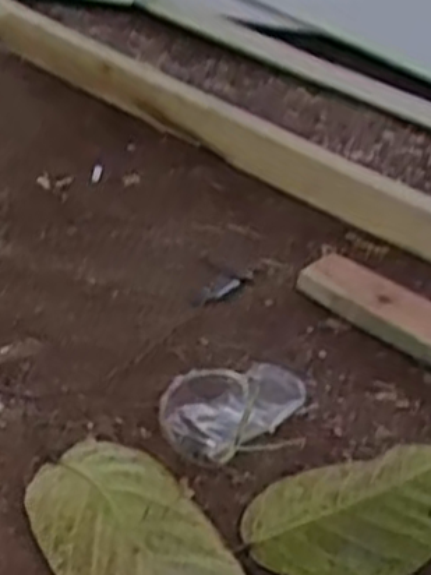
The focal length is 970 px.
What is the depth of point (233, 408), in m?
0.80
